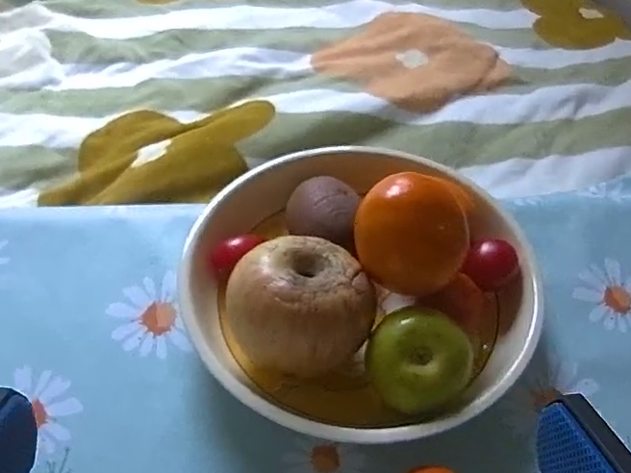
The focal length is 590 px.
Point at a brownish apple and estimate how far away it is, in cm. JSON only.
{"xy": [299, 306], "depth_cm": 25.8}
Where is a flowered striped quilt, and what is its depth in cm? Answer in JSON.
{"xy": [100, 69], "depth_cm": 84.8}
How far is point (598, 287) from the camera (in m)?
0.344
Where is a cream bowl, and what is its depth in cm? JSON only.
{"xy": [518, 345], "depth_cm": 28.8}
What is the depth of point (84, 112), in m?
0.778
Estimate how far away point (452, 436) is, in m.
0.283
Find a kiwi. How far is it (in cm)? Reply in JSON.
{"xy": [322, 206], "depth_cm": 33.7}
